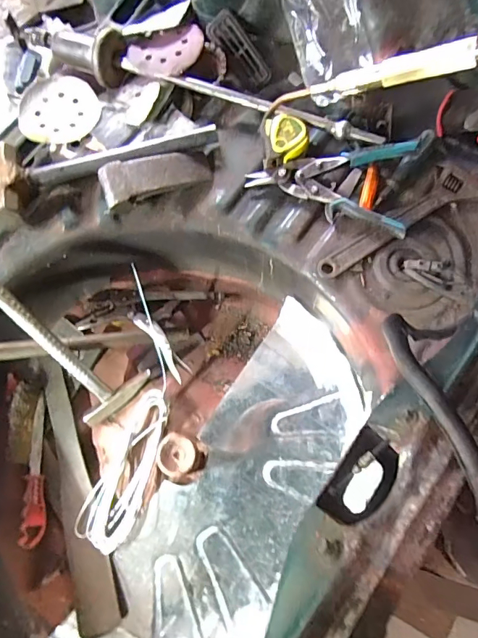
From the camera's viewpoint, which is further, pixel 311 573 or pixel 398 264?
pixel 398 264

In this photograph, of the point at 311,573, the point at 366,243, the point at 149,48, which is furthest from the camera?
the point at 149,48

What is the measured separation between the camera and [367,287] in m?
0.594

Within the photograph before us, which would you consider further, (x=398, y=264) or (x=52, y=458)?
(x=52, y=458)

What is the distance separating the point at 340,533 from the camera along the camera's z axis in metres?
0.292

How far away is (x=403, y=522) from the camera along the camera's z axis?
288 mm

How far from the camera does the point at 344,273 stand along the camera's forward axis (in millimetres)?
595

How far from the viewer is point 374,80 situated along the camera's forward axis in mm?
540

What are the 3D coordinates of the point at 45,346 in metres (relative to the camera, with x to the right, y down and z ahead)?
(-0.272, 0.039, 0.614)

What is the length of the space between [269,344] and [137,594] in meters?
0.397

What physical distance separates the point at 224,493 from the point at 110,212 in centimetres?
43.6

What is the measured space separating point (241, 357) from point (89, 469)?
293 millimetres

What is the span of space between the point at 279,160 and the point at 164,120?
7.54 inches

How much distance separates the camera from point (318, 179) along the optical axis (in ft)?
2.069

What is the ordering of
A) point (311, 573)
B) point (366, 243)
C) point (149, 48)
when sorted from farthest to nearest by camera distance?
point (149, 48) > point (366, 243) > point (311, 573)

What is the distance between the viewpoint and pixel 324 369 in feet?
2.198

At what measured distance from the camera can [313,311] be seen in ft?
2.186

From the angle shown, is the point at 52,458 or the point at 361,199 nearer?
the point at 361,199

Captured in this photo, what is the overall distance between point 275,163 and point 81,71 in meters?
0.363

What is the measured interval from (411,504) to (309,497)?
36.2 cm

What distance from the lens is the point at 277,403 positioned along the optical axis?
664 mm

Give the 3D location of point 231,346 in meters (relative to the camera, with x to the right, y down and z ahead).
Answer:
(-0.013, 0.047, 0.730)

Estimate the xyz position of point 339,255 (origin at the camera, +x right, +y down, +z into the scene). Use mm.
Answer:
(136, -86, 593)
